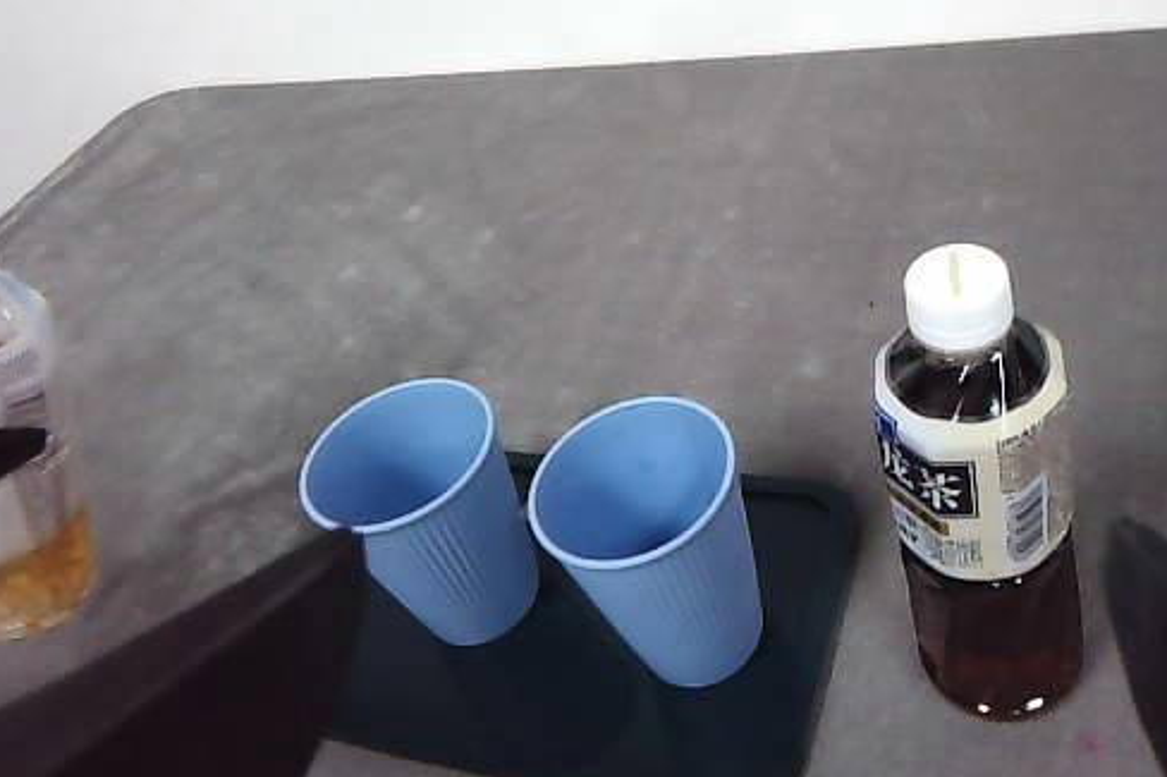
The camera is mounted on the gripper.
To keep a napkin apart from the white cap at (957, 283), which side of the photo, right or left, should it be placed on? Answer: left
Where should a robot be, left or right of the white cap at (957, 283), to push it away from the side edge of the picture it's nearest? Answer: right
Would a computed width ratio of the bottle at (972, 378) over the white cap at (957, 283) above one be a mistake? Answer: no
